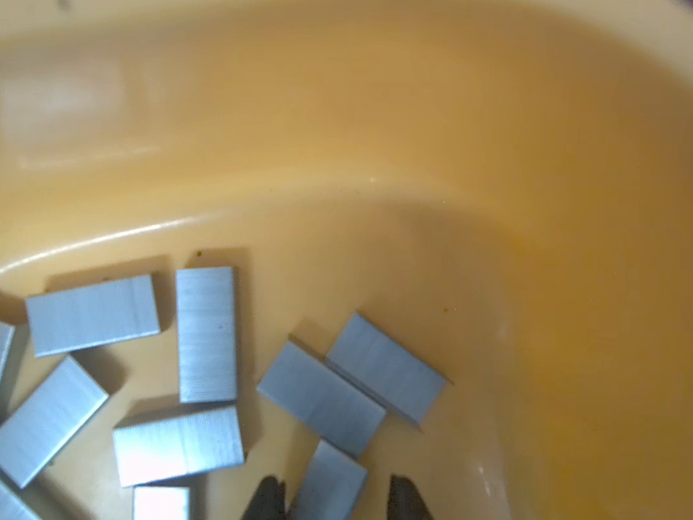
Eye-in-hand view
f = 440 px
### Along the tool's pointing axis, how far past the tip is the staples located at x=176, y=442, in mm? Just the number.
6

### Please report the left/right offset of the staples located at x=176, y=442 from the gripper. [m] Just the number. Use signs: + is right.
-0.032

